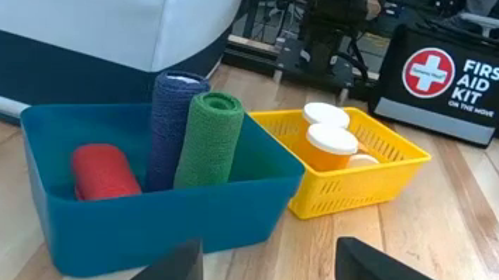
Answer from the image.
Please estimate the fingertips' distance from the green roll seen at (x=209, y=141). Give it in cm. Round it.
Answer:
The distance separating the green roll seen at (x=209, y=141) from the fingertips is 21 centimeters.
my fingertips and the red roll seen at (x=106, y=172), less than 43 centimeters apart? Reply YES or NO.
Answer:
YES
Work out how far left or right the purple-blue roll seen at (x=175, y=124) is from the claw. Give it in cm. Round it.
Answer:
The TCP must translate sideways to align with the purple-blue roll seen at (x=175, y=124), by 5 centimeters left.
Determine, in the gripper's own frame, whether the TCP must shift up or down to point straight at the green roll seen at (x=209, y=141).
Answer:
In the end effector's frame, pointing straight at the green roll seen at (x=209, y=141) requires the gripper to move down.
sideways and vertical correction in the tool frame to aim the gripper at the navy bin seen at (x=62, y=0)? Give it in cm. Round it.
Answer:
To line the gripper up with the navy bin seen at (x=62, y=0) in its own frame, it should move 15 centimeters left and 6 centimeters up.
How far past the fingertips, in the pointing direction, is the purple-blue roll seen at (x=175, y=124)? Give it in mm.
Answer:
The gripper's remaining advance to be level with the purple-blue roll seen at (x=175, y=124) is 233 millimeters.
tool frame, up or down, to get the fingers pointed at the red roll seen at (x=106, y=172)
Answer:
For pointing at the red roll seen at (x=106, y=172), the required vertical shift in the end effector's frame is down.
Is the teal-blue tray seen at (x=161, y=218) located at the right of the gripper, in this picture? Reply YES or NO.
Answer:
NO
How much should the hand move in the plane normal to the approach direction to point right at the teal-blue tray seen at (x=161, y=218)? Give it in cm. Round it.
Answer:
The in-plane displacement from the gripper axis to the teal-blue tray seen at (x=161, y=218) amounts to 6 centimeters left and 7 centimeters down.
